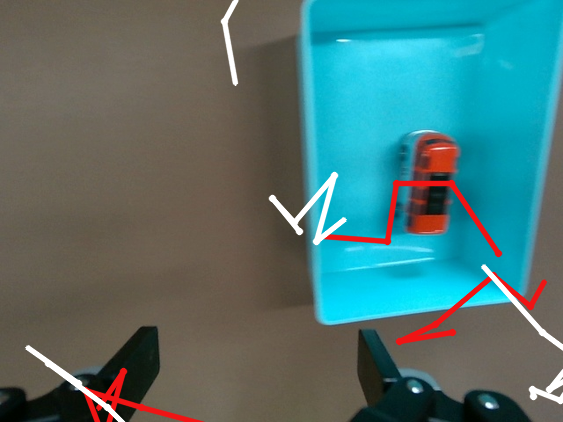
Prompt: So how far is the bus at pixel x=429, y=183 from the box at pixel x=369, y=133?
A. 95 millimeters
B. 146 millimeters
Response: A. 95 millimeters

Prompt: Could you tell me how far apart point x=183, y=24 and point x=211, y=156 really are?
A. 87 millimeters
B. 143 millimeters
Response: B. 143 millimeters

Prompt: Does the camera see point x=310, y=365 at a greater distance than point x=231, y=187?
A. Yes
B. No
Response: A. Yes

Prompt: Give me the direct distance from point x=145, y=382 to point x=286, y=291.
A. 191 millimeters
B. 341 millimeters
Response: B. 341 millimeters

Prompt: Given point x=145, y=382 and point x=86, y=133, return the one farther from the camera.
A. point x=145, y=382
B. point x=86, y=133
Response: B. point x=86, y=133

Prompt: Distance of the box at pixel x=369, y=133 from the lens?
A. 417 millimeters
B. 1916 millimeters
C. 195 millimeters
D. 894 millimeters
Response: A. 417 millimeters

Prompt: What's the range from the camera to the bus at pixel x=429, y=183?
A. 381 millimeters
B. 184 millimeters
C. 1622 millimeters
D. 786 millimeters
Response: A. 381 millimeters

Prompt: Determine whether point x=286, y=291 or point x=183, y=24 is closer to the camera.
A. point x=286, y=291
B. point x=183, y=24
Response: B. point x=183, y=24

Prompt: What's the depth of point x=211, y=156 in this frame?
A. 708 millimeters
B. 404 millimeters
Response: B. 404 millimeters

